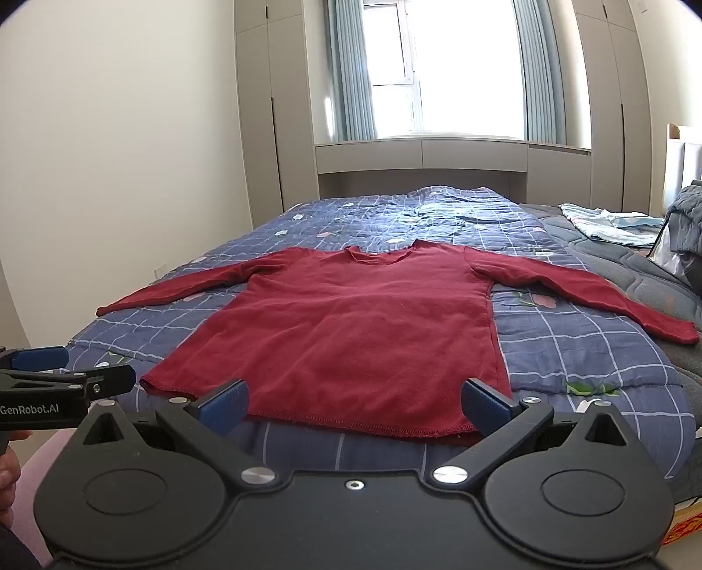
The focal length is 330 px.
- point 410,208 depth from viewpoint: 124.5 centimeters.
- dist point 415,443 to the pale blue cloth located at 614,223: 127.5 centimeters.
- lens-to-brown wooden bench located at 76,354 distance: Not in view.
- farther one between point 343,378 and point 271,130: Point 271,130.
